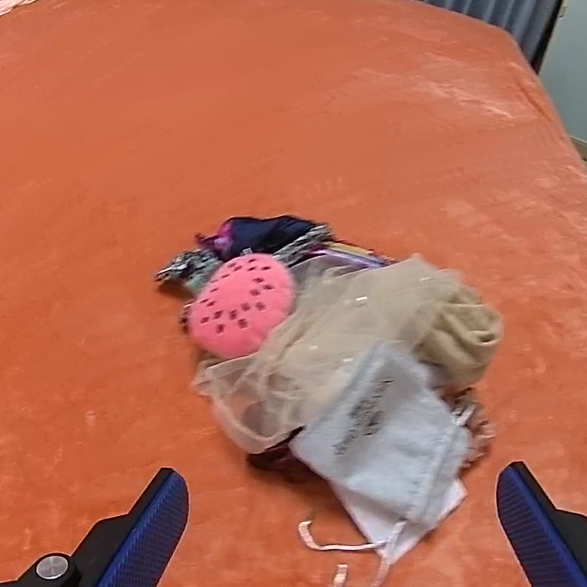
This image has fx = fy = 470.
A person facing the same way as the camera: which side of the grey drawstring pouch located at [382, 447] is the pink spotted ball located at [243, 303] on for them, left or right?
left
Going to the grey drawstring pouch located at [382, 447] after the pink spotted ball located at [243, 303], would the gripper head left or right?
right
